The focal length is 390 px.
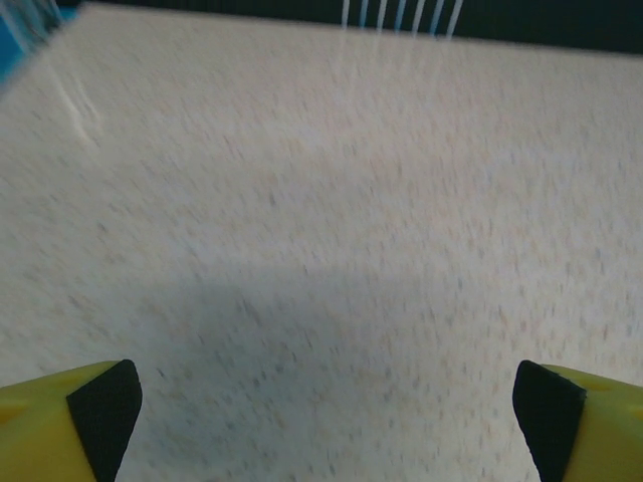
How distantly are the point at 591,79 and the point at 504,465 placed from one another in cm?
37.5

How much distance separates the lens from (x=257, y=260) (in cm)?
22.6

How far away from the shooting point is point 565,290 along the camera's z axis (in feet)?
0.751

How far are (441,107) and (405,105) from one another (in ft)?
0.102

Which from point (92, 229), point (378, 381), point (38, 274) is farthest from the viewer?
point (92, 229)

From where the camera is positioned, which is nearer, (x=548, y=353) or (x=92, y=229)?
(x=548, y=353)

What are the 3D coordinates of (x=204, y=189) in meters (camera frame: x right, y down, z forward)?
(-0.077, -0.034, 0.257)

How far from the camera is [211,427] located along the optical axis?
173 millimetres

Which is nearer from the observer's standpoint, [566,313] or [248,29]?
[566,313]

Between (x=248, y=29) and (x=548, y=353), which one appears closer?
(x=548, y=353)

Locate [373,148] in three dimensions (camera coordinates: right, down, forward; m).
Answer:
(0.039, -0.069, 0.292)

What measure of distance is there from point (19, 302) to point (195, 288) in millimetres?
89

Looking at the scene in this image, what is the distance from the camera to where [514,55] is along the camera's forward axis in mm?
393

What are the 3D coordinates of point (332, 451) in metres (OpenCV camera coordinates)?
(0.005, 0.092, 0.170)

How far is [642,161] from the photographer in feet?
1.006

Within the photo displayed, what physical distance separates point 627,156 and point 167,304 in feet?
1.169

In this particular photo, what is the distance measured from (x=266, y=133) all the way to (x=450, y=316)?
18.5cm

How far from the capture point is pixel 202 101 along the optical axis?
312mm

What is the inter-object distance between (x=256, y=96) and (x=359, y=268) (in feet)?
0.592

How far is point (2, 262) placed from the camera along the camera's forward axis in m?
0.214

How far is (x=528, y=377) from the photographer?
0.092 meters

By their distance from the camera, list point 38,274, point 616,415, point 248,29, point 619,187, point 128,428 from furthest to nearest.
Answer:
point 248,29 > point 619,187 > point 38,274 > point 128,428 > point 616,415

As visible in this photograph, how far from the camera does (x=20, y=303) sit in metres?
0.201
